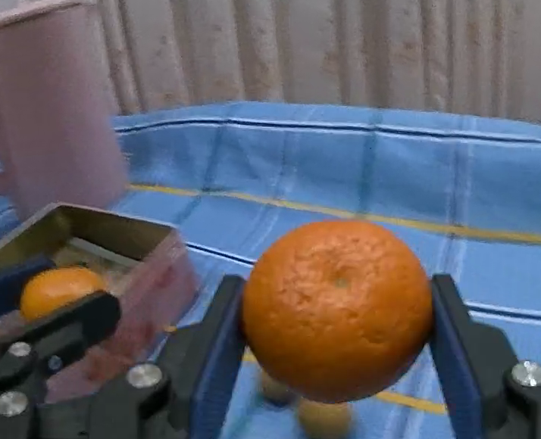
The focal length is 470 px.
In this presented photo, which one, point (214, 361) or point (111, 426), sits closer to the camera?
point (111, 426)

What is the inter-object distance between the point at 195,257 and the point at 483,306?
0.213 metres

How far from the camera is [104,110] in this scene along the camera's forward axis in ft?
1.471

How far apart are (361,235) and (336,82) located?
1274 millimetres

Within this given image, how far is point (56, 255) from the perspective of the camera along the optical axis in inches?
14.76

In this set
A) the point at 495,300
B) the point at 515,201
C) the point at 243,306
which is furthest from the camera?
the point at 515,201

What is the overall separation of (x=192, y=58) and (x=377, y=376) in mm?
1108

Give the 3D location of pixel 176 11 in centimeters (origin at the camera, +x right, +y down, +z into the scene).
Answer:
(-23.6, -48.4, 100.9)

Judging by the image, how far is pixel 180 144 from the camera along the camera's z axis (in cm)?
48.2

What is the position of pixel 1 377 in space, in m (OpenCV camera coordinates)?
(-0.077, 0.046, 0.110)

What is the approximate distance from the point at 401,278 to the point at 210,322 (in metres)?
0.043

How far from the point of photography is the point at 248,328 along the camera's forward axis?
10.9 cm

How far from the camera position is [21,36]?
1.152 feet

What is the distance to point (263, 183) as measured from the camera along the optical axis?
0.423m

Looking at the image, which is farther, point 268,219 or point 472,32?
point 472,32

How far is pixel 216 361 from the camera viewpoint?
0.296 ft

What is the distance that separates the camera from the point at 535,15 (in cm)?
162.3

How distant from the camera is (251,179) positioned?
0.430 meters

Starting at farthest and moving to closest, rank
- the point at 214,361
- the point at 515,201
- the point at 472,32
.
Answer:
the point at 472,32 → the point at 515,201 → the point at 214,361

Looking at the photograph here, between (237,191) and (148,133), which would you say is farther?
(148,133)

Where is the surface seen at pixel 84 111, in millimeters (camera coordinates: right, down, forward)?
(-184, -100, 418)

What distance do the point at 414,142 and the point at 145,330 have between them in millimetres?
251

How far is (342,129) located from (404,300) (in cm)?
31.6
